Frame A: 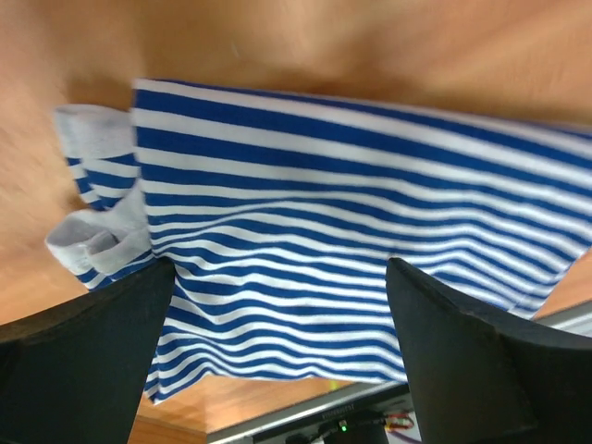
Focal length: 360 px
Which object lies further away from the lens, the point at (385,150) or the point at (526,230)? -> Probably the point at (526,230).
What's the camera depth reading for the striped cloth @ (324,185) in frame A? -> 4.8 inches.
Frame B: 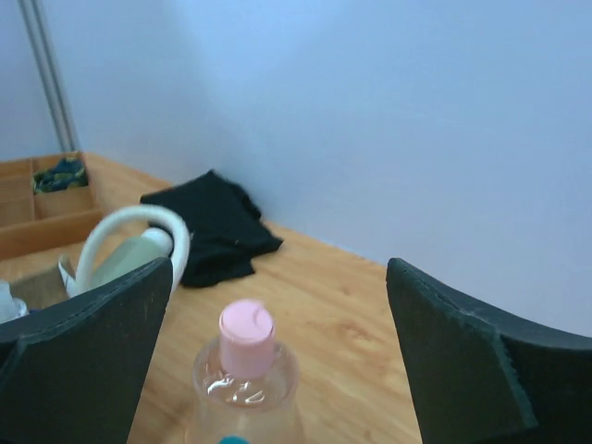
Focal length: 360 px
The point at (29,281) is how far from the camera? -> Somewhere near 10.9 inches.
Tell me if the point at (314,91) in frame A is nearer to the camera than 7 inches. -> Yes
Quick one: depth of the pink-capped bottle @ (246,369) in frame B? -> Estimated at 7.6 inches.
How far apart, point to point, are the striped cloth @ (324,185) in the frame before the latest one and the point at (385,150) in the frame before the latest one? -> Close to 0.9 inches.
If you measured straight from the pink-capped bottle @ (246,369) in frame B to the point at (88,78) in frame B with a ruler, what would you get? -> My estimate is 29.9 inches.
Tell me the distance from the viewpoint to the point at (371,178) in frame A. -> Looks like 4.7 inches.
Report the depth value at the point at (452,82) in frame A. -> I'd say 4.5 inches.
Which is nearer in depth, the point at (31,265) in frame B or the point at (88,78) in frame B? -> The point at (31,265) in frame B is nearer.
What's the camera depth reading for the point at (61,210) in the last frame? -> Its depth is about 23.6 inches.
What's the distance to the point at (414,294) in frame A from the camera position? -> Its depth is about 4.5 inches.
